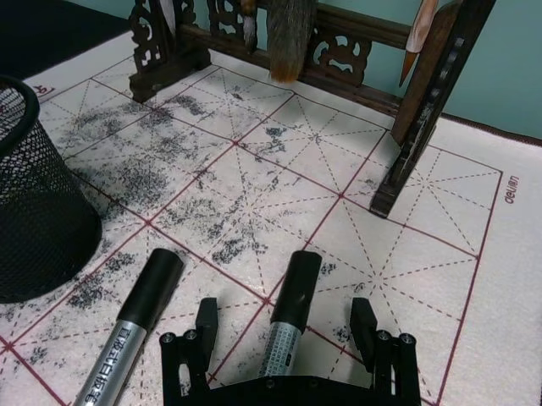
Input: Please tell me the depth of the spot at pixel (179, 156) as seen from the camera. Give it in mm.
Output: Estimated at 273 mm.
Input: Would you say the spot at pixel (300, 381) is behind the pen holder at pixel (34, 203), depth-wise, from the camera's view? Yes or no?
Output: no
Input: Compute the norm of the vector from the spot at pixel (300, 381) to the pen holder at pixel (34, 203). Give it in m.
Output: Approximately 0.150 m.
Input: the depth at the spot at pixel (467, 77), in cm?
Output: I'd say 29.2 cm.
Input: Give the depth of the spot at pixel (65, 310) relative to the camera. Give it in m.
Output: Depth: 0.189 m.
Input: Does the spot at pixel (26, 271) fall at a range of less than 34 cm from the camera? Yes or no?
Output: yes
